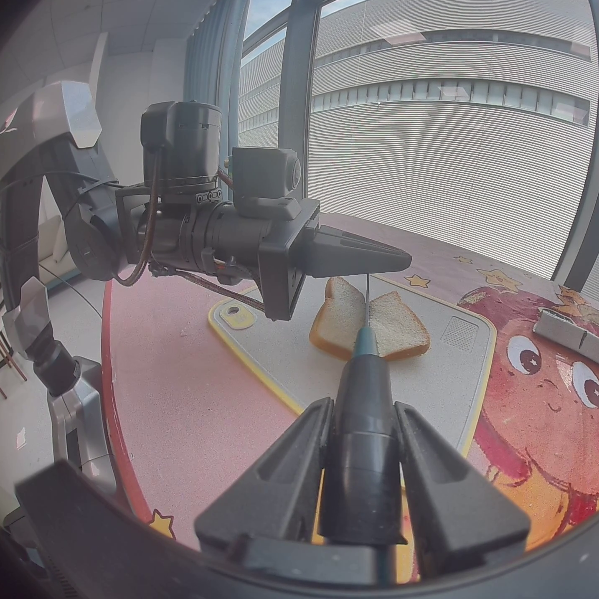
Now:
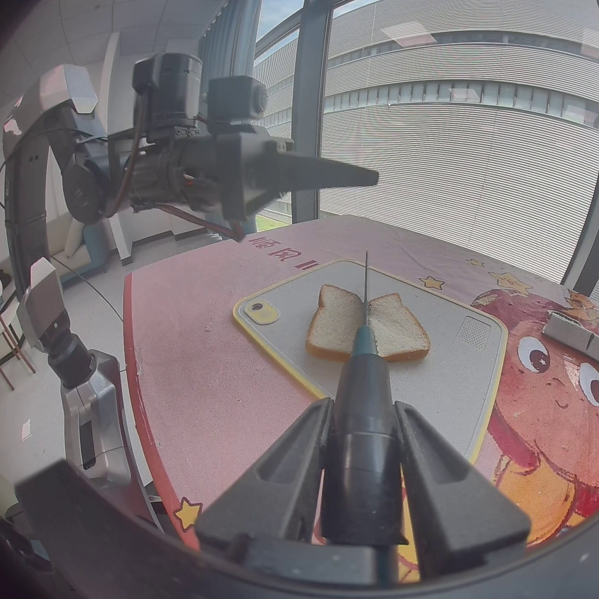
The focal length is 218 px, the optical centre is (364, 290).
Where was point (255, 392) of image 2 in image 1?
[227, 400]
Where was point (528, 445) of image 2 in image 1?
[518, 454]
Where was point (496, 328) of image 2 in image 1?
[484, 328]
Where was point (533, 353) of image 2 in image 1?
[523, 353]
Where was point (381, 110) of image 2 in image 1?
[370, 109]
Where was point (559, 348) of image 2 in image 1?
[551, 348]
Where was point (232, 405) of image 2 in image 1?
[203, 414]
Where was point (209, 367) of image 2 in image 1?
[181, 374]
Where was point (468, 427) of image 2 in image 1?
[452, 437]
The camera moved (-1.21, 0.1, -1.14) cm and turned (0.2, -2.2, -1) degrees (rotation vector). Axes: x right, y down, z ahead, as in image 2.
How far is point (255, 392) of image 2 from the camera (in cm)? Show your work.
Same point in image 1: (227, 400)
Lens distortion: too large to triangulate
Depth by eye: about 14.4 cm
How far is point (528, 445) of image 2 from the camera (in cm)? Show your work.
Same point in image 1: (518, 454)
Lens distortion: too large to triangulate
Depth by eye: about 11.3 cm
